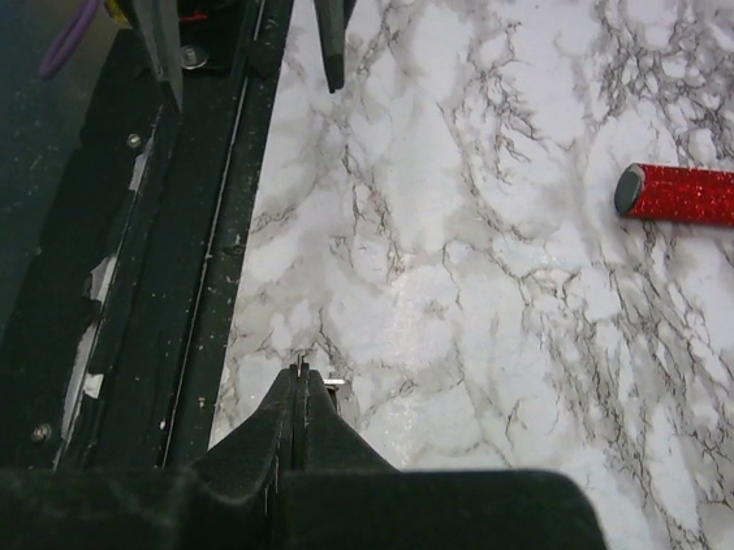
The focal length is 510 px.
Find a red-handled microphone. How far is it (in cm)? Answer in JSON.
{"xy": [651, 191], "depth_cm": 36.4}
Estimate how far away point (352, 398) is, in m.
0.33
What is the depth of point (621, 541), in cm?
30.1
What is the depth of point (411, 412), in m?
0.33
